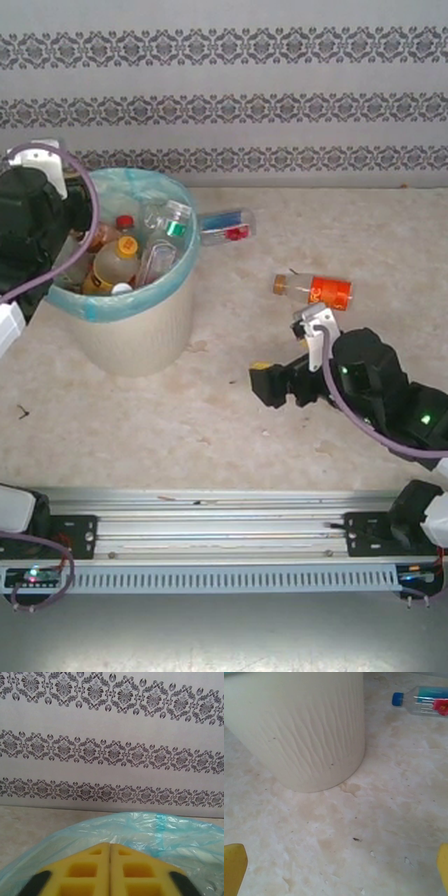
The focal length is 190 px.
Which way is the blue-capped bottle @ column 435, row 702 from the fingertips, left or right, and how far? [millimeters] Leave out the unit. Use signs: + is right. Answer: 206
how far is the blue-capped bottle @ column 435, row 702 off the gripper line vertically in the hand cam
[millimeters] Leave out the unit. Positive means up. Answer: 44
what's the forward distance to the blue-capped bottle @ column 435, row 702 from the fingertips along the gripper's axis
[millimeters] Leave out the unit. Answer: 374
